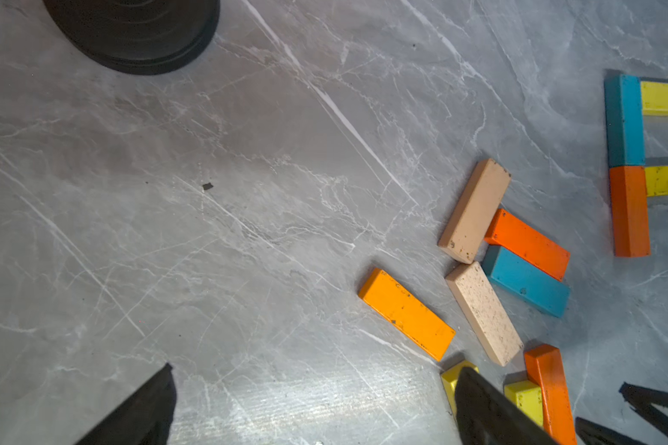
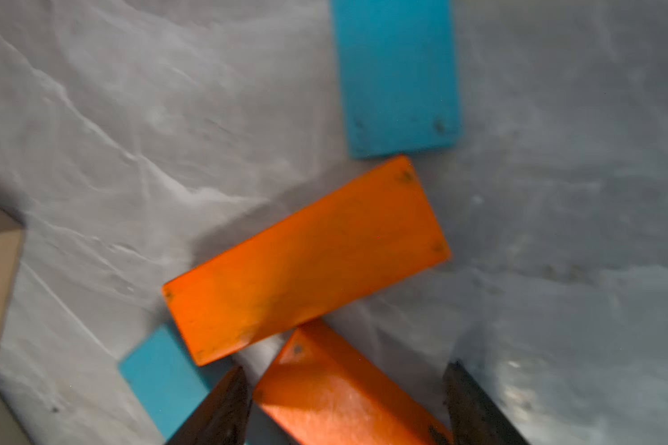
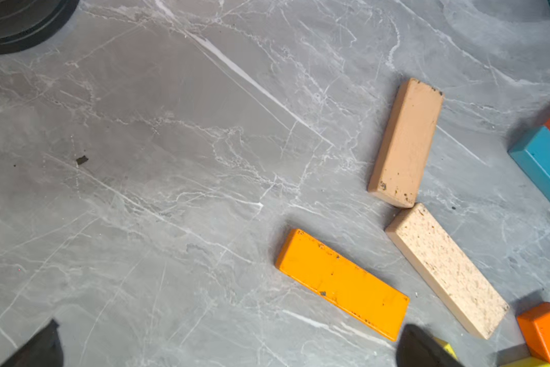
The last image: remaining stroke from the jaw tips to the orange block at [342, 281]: 99 mm
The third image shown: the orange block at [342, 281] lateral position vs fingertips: right: 70 mm
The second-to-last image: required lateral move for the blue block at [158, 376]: left
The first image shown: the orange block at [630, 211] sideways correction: right: 324 mm
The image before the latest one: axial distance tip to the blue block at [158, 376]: 8 mm
